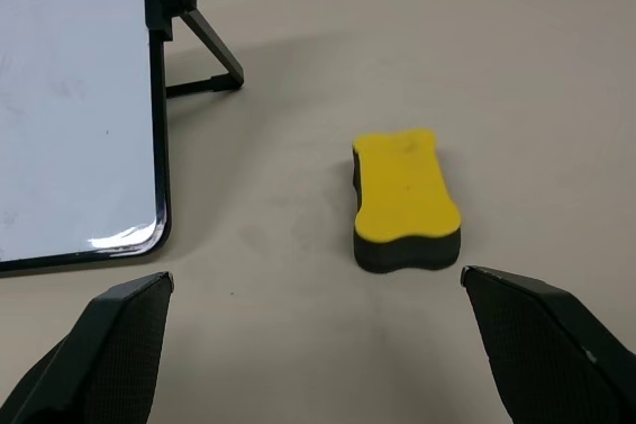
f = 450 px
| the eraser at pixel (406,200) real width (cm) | 3.3 |
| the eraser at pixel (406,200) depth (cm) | 15.7 |
